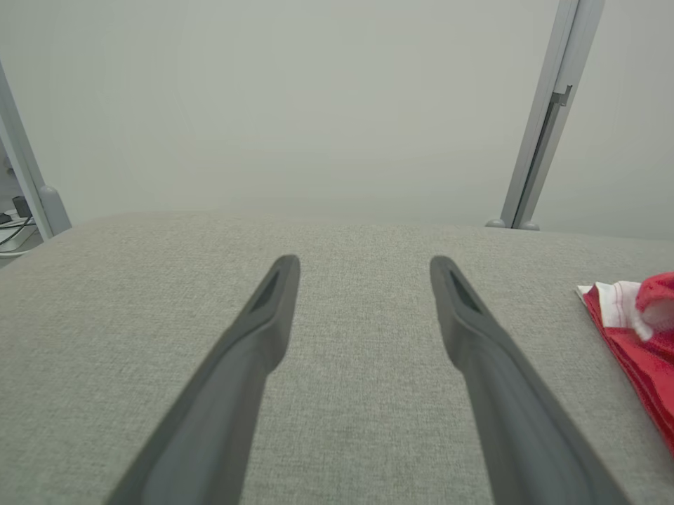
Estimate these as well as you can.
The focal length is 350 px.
- What's the depth of the spot at pixel <38, 22> in this frame? Measure in m. Leave out the unit.
= 0.614
- The spot at pixel <575, 393> or the spot at pixel <540, 291>: which one is farther away from the camera?
= spot at pixel <540, 291>
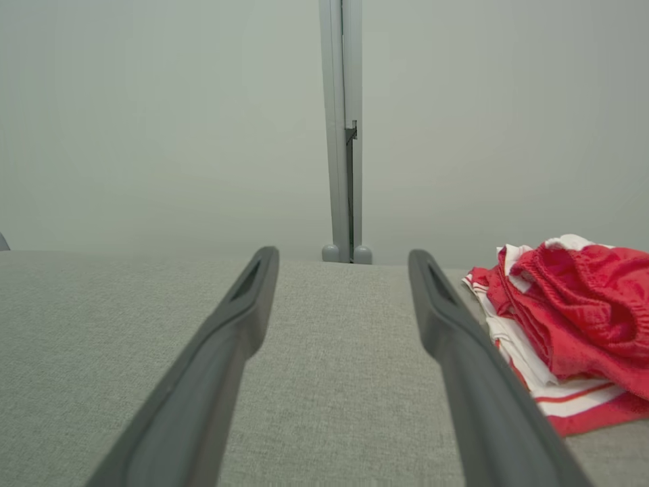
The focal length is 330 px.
- What's the depth of the spot at pixel <480, 422> in this frame? Measure in m. Leave out the unit.
= 0.059
- The spot at pixel <249, 304> or the spot at pixel <186, 101>: which one is farther away from the camera?
= spot at pixel <186, 101>
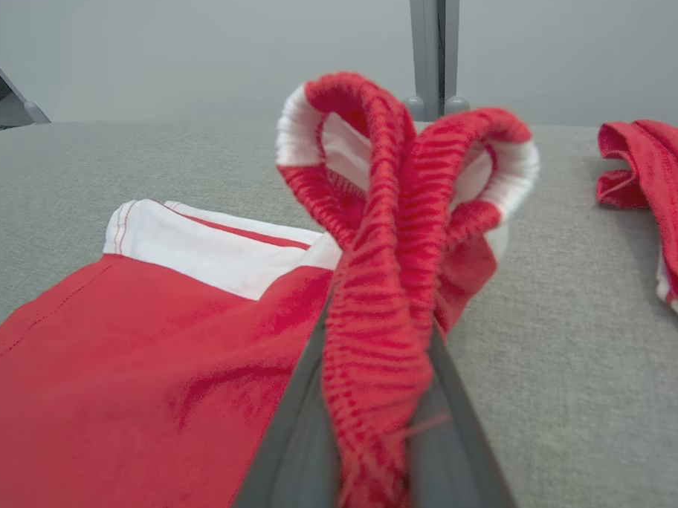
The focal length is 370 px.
- What's the depth of the spot at pixel <288, 10> in this frame? Measure in m. Leave out the unit.
= 0.541
- The spot at pixel <258, 401> or the spot at pixel <369, 88>: which one is farther away from the camera?
= spot at pixel <258, 401>
